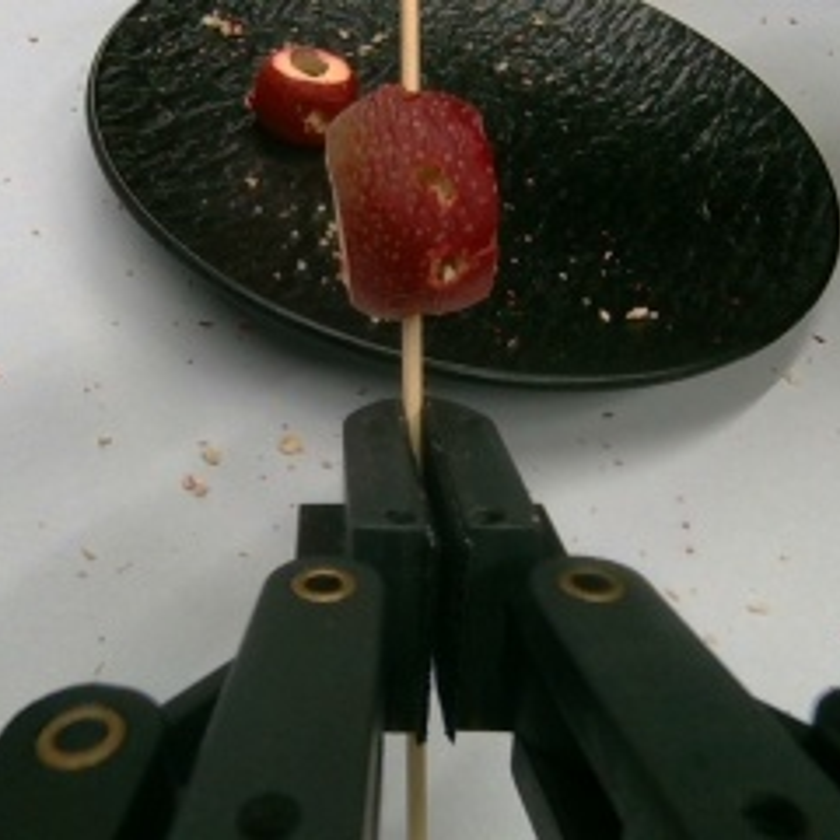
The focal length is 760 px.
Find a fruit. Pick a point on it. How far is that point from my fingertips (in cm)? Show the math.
Where the fingertips would meet: at (402, 464), depth ≈ 11.2 cm
Fruit: at (411, 173), depth ≈ 7.7 cm
Ahead = object depth - fingertip depth = 7.7 - 11.2 = -3.5 cm
Right of the fingertips ≈ -0.2 cm
Down from the fingertips ≈ -3.2 cm
Distance = sqrt(ahead^2 + right^2 + down^2) = sqrt((-3.5)^2 + (-0.2)^2 + (-3.2)^2) = 4.7 cm
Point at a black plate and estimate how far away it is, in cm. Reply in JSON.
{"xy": [670, 201], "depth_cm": 21.7}
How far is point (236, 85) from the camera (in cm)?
22.4
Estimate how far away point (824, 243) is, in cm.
19.5
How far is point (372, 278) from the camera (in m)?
0.08
